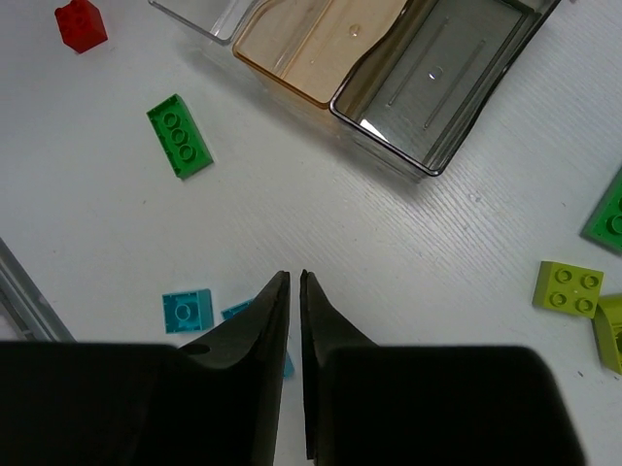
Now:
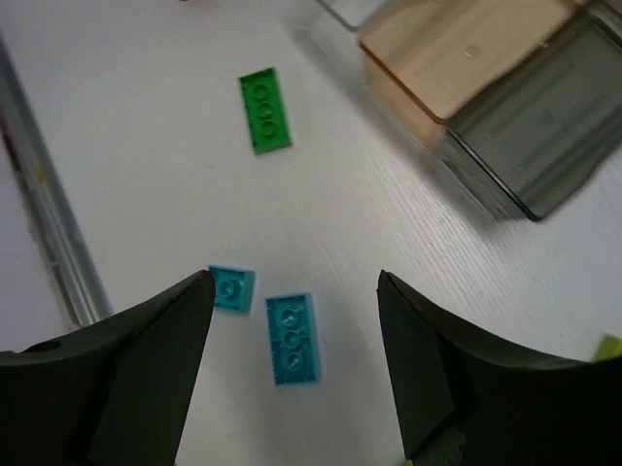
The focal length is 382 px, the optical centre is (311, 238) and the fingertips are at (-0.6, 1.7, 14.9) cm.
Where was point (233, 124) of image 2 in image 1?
[154, 157]
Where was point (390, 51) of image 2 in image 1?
[281, 49]
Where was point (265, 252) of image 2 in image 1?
[214, 268]
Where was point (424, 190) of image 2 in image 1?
[343, 172]
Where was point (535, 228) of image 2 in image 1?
[453, 180]
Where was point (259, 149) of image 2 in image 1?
[183, 174]
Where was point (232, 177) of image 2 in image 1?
[166, 206]
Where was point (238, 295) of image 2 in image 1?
[197, 315]
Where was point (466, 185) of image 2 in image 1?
[380, 158]
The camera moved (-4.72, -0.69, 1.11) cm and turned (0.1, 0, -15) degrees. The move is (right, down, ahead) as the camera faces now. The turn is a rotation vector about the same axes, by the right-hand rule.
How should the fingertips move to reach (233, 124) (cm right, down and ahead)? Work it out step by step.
Same point in image 1: (154, 157)
Lens distortion: small
With the camera's turn undone = (154, 157) rotated by (-0.1, 0, 15) degrees = (180, 120)
Disparity in x = 180 - 233 = -53 px
Pixels from centre = 180 - 311 = -131 px
Depth = (focal length * move right - pixels from centre * move ahead) / disparity = (382 * (-4.72) - (-131) * 1.11) / (-53) = (-1803.04 - (-145.41)) / (-53) = -1657.63 / (-53) = 31.3 cm
Right of the camera = (x - centre x) * depth / focal length = (233 - 311) * 31.3 / 382 = -6.4 cm
Down from the camera = (y - centre y) * depth / focal length = (124 - 238) * 31.3 / 382 = -9.3 cm
From the fingertips = (right, down, depth) - fingertips = (-6.4, -9.3, 31.3) - (-0.6, 1.7, 14.9) = (-5.8, -11.0, 16.4) cm
Between the fingers? no
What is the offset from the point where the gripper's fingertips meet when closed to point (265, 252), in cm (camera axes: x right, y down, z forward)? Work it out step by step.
Same point in image 1: (214, 268)
Lens distortion: small
With the camera's turn undone = (214, 268) rotated by (-0.1, 0, 15) degrees = (209, 243)
Disparity in x = 209 - 265 = -56 px
Pixels from centre = 209 - 311 = -102 px
Depth = (focal length * move right - pixels from centre * move ahead) / disparity = (382 * (-4.72) - (-102) * 1.11) / (-56) = (-1803.04 - (-113.22)) / (-56) = -1689.82 / (-56) = 30.2 cm
Right of the camera = (x - centre x) * depth / focal length = (265 - 311) * 30.2 / 382 = -3.6 cm
Down from the camera = (y - centre y) * depth / focal length = (252 - 238) * 30.2 / 382 = 1.1 cm
From the fingertips = (right, down, depth) - fingertips = (-3.6, 1.1, 30.2) - (-0.6, 1.7, 14.9) = (-3.0, -0.6, 15.3) cm
Between the fingers? no
